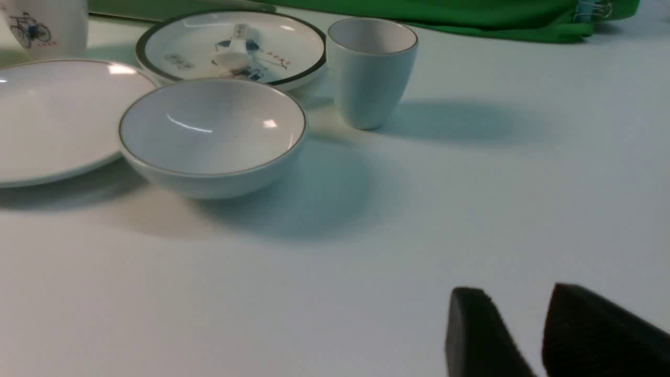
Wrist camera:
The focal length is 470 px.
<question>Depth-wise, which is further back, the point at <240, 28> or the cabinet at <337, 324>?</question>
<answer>I don't see the cabinet anywhere in the frame.</answer>
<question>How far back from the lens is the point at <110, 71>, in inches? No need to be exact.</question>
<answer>17 inches</answer>
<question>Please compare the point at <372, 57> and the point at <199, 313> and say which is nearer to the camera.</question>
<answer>The point at <199, 313></answer>
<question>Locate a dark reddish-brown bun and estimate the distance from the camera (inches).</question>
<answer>The camera can't see the dark reddish-brown bun from here.</answer>
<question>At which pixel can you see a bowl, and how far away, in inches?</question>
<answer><212, 131>, 15 inches</answer>
